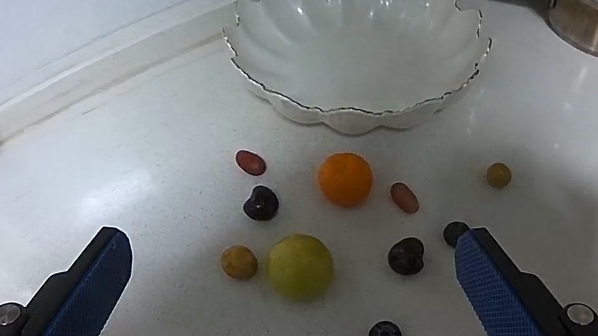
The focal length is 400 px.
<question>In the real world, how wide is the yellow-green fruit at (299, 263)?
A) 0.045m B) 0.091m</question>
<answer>A)</answer>
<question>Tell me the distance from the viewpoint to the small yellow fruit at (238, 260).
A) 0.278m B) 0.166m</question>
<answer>A)</answer>
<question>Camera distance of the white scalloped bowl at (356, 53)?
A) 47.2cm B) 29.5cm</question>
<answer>A)</answer>
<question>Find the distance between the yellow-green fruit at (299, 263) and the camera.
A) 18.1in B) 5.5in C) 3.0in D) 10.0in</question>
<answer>D)</answer>
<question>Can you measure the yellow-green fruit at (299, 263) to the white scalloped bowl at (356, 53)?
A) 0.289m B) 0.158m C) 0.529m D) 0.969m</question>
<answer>A)</answer>
